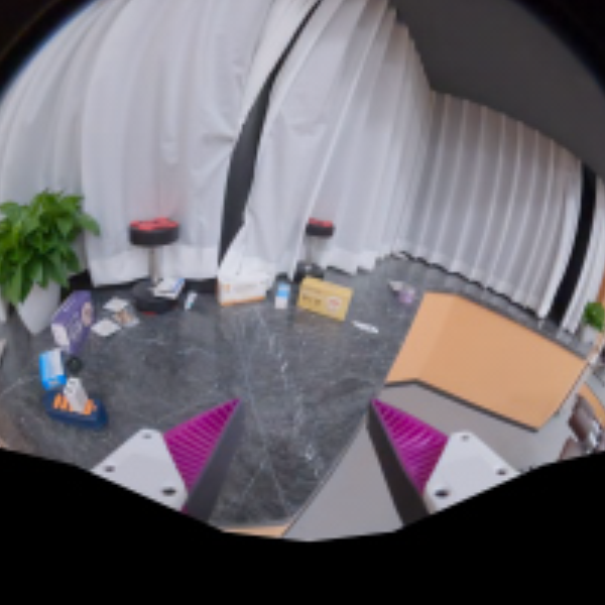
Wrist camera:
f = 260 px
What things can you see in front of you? I can see white curtains, a leafy potted plant, red-topped stools, several boxes and small packages, a dark blue container, a tan panel and a dark marbled surface.
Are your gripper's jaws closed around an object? No, the jaws are open with nothing held between them.
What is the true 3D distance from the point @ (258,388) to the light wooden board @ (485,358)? 192.8 centimetres
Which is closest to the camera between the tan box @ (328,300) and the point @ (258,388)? The point @ (258,388)
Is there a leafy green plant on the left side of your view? Yes, a leafy green plant in a white pot stands on the left.
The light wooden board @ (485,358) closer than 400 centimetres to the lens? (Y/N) Y
